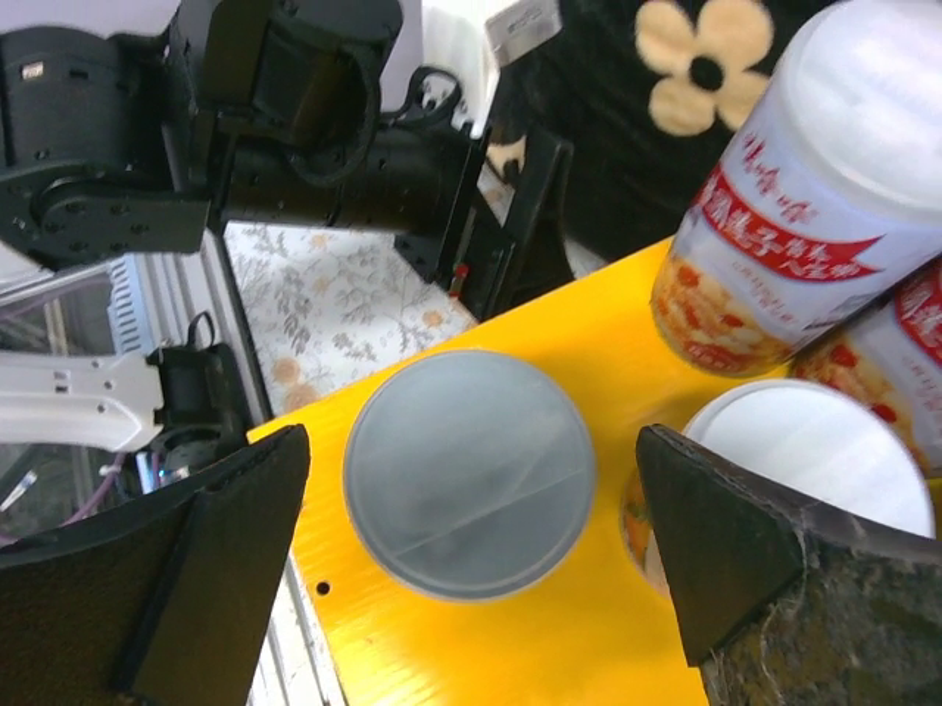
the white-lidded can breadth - 6.8 cm
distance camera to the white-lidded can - 15.3 cm
